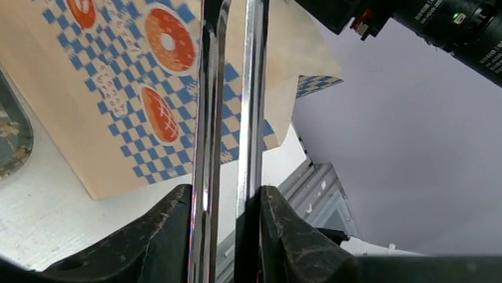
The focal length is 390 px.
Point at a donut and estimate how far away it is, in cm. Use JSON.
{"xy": [171, 41], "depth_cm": 26.7}
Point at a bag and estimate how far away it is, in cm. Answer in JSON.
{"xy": [80, 1], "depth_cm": 30.6}
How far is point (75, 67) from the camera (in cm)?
35.2
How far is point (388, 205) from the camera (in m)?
0.805
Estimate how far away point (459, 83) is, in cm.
62.6
